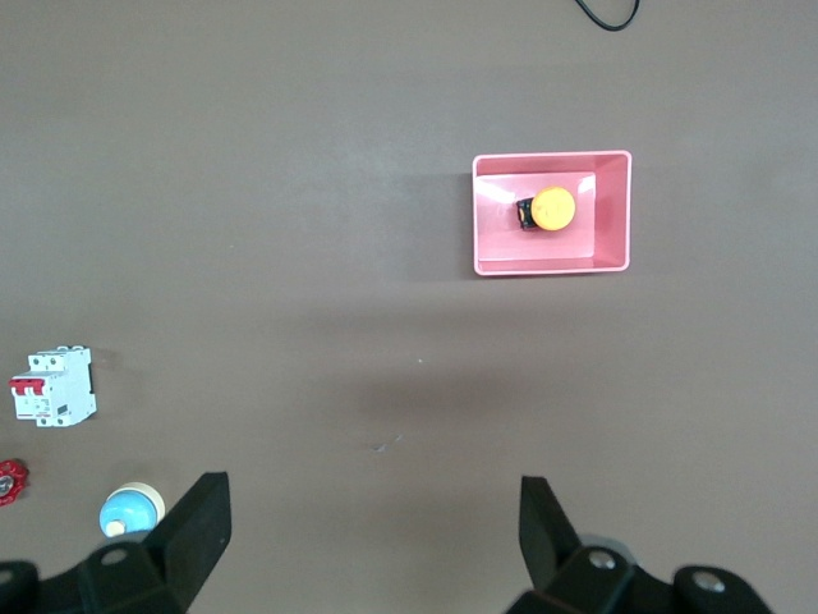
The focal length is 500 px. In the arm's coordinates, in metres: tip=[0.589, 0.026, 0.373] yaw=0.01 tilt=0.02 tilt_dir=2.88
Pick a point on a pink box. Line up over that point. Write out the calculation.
Pink box: pixel (594, 243)
Spot straight below the gripper: (406, 325)
Error right in the image ≈ 0.201 m
Error up in the image ≈ 0.086 m
Image right, in the arm's axes = (cos(yaw), sin(yaw)) = (cos(0.01), sin(0.01)) = (1.000, 0.010)
Image up, in the arm's axes = (-sin(yaw), cos(yaw)) = (-0.010, 1.000)
Move = error right · image right + error up · image up = 0.201 · (1.000, 0.010) + 0.086 · (-0.010, 1.000) = (0.200, 0.088) m
Target = tip + move = (0.589, 0.026) + (0.200, 0.088) = (0.789, 0.114) m
Length of the move = √(0.200² + 0.088²) = 0.219 m
Lined up before moving (within 0.02 m)? 0.219 ≥ 0.02, so no
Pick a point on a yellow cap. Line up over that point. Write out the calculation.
Yellow cap: pixel (552, 205)
Spot straight below the gripper: (406, 325)
Error right in the image ≈ 0.134 m
Error up in the image ≈ 0.119 m
Image right, in the arm's axes = (cos(yaw), sin(yaw)) = (cos(0.01), sin(0.01)) = (1.000, 0.010)
Image up, in the arm's axes = (-sin(yaw), cos(yaw)) = (-0.010, 1.000)
Move = error right · image right + error up · image up = 0.134 · (1.000, 0.010) + 0.119 · (-0.010, 1.000) = (0.133, 0.120) m
Target = tip + move = (0.589, 0.026) + (0.133, 0.120) = (0.722, 0.146) m
Length of the move = √(0.133² + 0.120²) = 0.179 m
Lined up before moving (within 0.02 m)? 0.179 ≥ 0.02, so no
